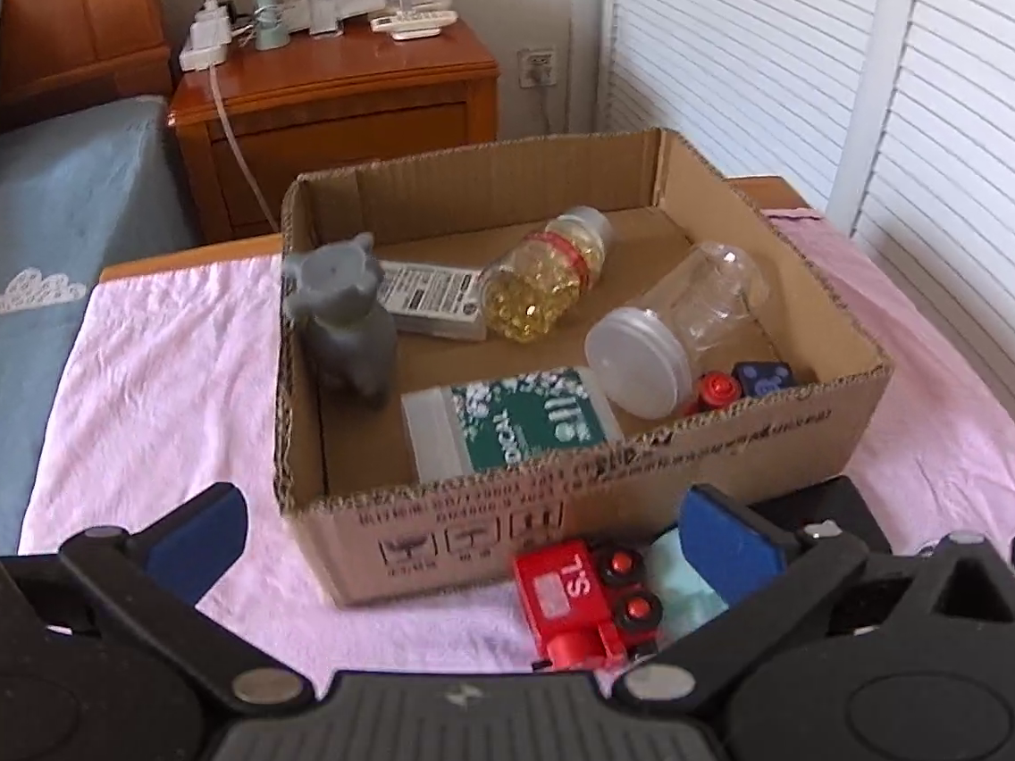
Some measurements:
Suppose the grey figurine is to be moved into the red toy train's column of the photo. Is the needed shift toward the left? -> No.
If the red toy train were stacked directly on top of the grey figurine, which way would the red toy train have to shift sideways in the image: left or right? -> Left.
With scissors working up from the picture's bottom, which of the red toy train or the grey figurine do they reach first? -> The red toy train.
